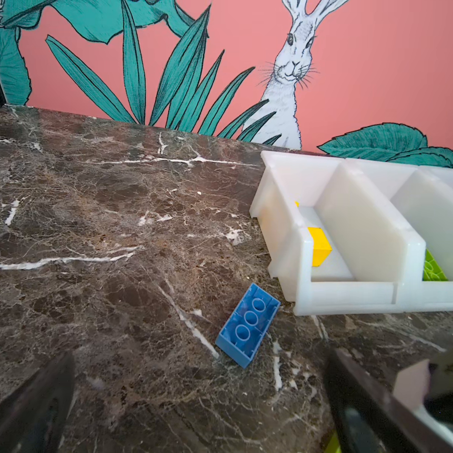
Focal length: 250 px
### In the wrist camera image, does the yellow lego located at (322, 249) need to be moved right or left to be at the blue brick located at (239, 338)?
left

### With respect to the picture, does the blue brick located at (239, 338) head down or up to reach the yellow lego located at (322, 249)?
up

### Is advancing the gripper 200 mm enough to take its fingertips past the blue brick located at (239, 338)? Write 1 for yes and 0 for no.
1

